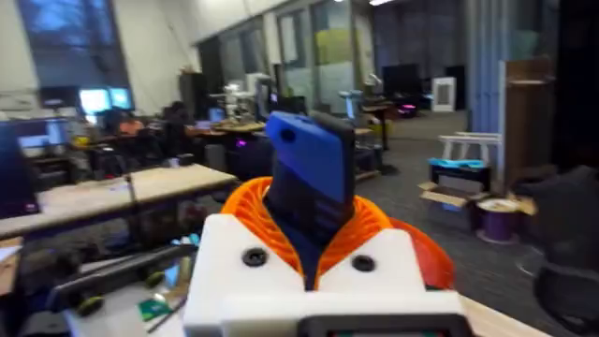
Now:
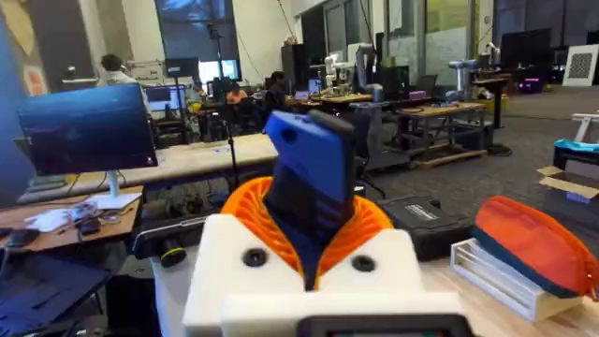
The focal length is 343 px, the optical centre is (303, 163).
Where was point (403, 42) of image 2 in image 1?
[299, 73]
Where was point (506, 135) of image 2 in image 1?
[393, 156]
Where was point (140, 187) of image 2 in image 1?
[18, 239]
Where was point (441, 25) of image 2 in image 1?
[330, 58]
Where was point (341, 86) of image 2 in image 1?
[243, 115]
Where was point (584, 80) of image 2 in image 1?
[448, 107]
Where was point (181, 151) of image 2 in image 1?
[67, 192]
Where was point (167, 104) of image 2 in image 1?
[45, 139]
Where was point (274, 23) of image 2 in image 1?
[168, 51]
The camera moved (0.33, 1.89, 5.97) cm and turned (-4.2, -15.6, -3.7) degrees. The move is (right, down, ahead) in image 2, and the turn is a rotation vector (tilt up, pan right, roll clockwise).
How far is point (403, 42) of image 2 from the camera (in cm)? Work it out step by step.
Match in image 1: (299, 73)
Lens distortion: small
Corrected for the turn = (299, 73) rotated by (4.2, 15.6, 3.7) degrees = (403, 45)
Disparity in y = 45 - 42 = 3 px, too small to triangulate
Depth by eye ≈ 494.5 cm
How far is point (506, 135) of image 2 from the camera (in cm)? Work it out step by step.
Match in image 1: (393, 156)
Lens distortion: small
Corrected for the turn = (393, 156) rotated by (4.2, 15.6, 3.7) degrees = (505, 138)
Disparity in y = 138 - 135 = 3 px, too small to triangulate
Depth by eye ≈ 526.3 cm
